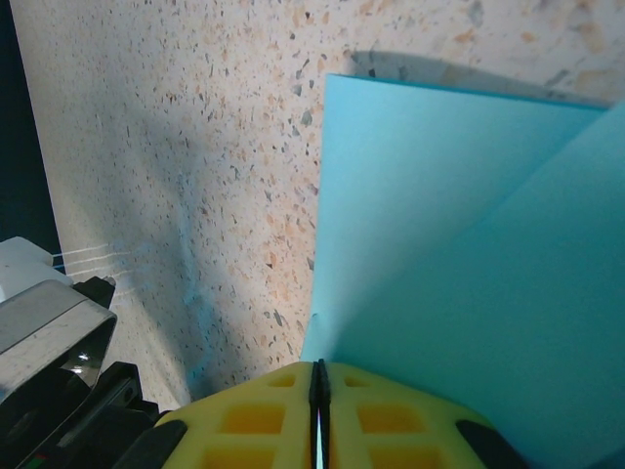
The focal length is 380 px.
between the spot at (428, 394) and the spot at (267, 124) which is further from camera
The spot at (267, 124)
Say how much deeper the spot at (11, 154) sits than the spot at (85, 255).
123 millimeters
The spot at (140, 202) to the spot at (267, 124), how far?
129 millimeters
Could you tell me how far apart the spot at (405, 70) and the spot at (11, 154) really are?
612 millimeters
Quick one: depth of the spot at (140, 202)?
200 millimeters
